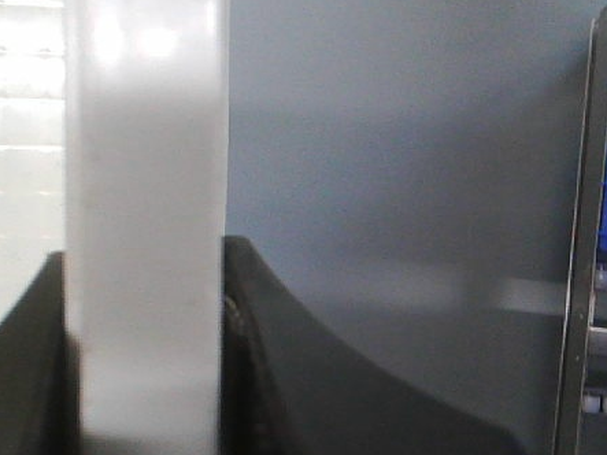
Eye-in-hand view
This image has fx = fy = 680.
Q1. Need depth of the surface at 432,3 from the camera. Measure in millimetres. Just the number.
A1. 1094

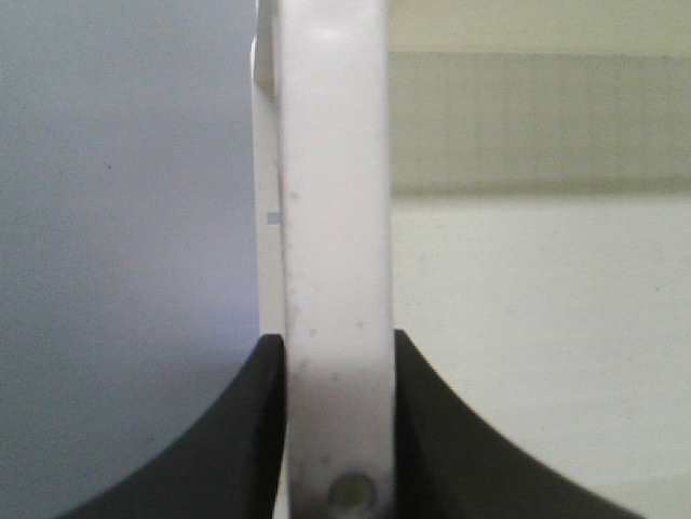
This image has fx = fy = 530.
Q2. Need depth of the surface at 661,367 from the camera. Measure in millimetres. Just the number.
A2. 323

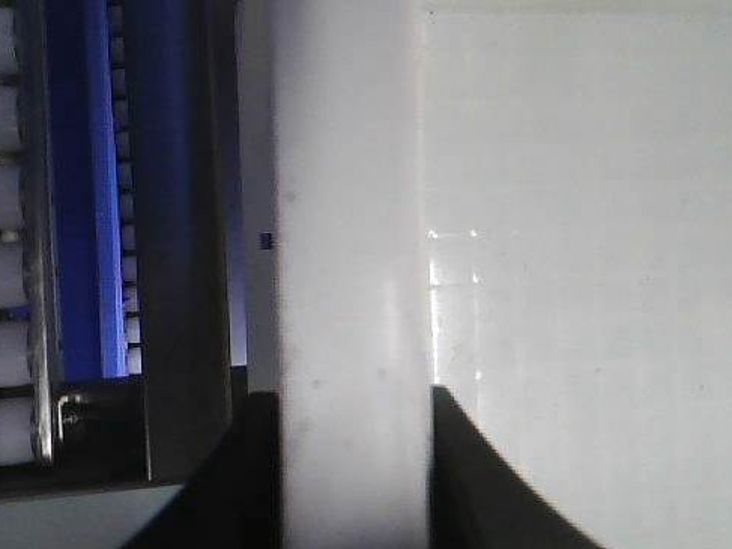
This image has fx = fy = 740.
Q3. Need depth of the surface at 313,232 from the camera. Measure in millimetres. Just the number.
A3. 89

